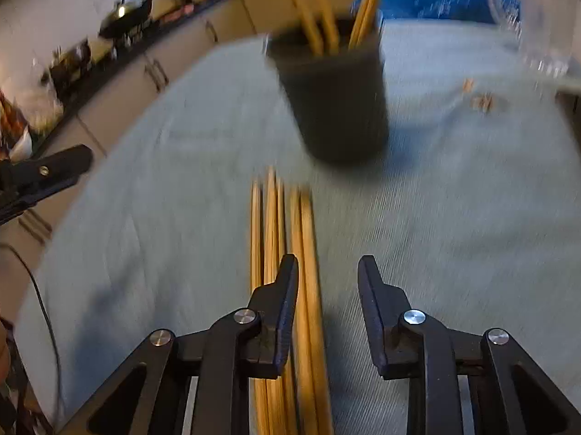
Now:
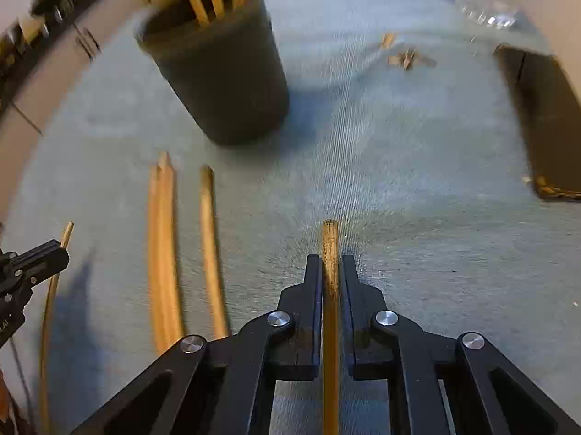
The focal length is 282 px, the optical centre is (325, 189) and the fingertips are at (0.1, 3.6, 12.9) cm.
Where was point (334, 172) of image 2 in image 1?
[436, 194]
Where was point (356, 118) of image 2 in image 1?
[450, 150]
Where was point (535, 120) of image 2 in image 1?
out of view
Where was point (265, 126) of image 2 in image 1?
[370, 152]
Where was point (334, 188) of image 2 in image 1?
[437, 208]
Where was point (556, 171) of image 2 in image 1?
out of view
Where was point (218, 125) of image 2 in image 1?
[328, 146]
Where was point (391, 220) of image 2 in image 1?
[487, 238]
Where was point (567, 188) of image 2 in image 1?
out of view
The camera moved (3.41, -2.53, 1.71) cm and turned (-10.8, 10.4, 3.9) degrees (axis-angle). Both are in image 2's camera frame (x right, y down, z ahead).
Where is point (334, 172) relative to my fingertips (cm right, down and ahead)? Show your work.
Same point in image 1: (436, 194)
Lens distortion: too large to triangulate
Depth by eye ≈ 17.6 cm
Right of the camera = (x - centre x) × depth / focal length = (334 - 325) × 17.6 / 282 = 0.6 cm
Down from the camera = (y - centre y) × depth / focal length = (172 - 189) × 17.6 / 282 = -1.1 cm
Offset = (right, down, depth) - fingertips = (0.6, -1.1, 17.6) - (0.1, 3.6, 12.9) = (0.5, -4.7, 4.7) cm
Is that point where the fingertips would close? no
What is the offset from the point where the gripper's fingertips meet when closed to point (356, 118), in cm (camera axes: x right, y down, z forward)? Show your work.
Same point in image 1: (450, 150)
Lens distortion: too large to triangulate
Depth by eye ≈ 19.3 cm
Right of the camera ≈ 2.2 cm
Down from the camera ≈ -5.0 cm
Offset = (right, down, depth) - fingertips = (2.2, -5.0, 19.3) - (0.1, 3.6, 12.9) = (2.1, -8.6, 6.4) cm
Is that point where the fingertips would close? no
